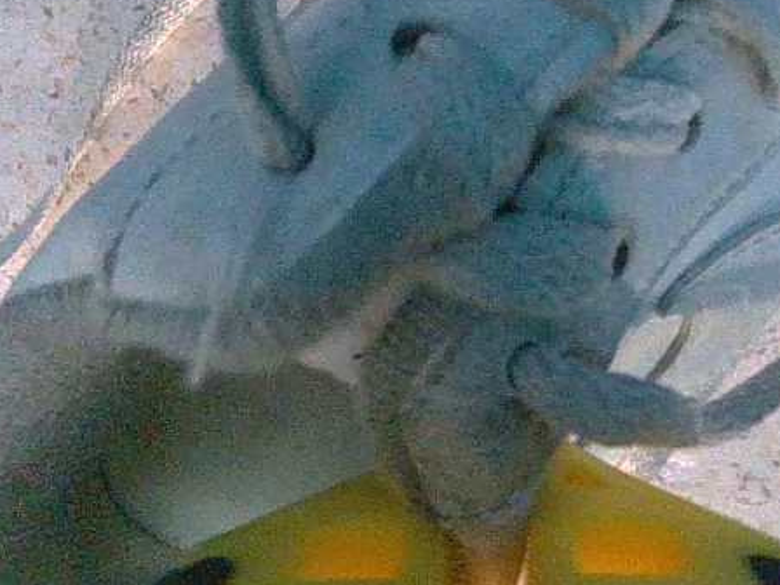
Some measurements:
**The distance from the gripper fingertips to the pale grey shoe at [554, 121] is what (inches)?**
2.0in

